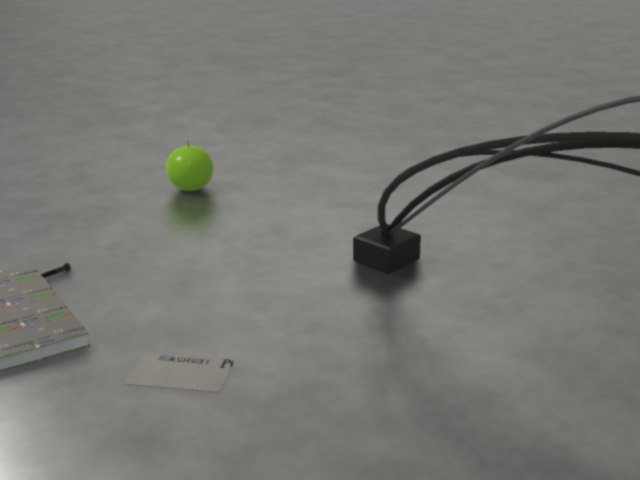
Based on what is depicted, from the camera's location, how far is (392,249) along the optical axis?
0.955m

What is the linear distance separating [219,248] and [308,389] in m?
0.326

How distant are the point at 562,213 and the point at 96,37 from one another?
5.325 feet

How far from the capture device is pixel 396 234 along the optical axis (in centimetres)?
98.6

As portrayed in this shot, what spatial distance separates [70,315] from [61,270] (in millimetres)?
133

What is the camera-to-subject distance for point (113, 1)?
9.887ft

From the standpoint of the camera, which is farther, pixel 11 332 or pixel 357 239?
pixel 357 239

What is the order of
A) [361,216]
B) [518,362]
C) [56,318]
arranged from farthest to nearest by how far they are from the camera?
1. [361,216]
2. [56,318]
3. [518,362]

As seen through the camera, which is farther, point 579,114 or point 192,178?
point 192,178

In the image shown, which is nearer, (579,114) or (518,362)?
(579,114)

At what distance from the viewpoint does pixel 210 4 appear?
2.922m

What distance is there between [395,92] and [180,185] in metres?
0.684

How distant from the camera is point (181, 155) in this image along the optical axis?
1192 mm

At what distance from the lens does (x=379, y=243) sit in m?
0.963

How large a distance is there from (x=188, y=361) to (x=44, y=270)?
0.278 metres

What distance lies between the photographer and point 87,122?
1563 millimetres

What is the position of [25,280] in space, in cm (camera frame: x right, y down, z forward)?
(-31.4, 4.3, 92.8)

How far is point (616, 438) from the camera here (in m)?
0.685

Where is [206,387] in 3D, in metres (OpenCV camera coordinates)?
(-0.099, 0.128, 0.757)

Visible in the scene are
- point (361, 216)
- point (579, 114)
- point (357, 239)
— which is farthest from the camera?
point (361, 216)

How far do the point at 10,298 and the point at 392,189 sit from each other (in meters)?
0.406

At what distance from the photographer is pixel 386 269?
3.159 ft

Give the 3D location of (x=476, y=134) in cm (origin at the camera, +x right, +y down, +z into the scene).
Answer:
(26.4, -17.8, 146.8)
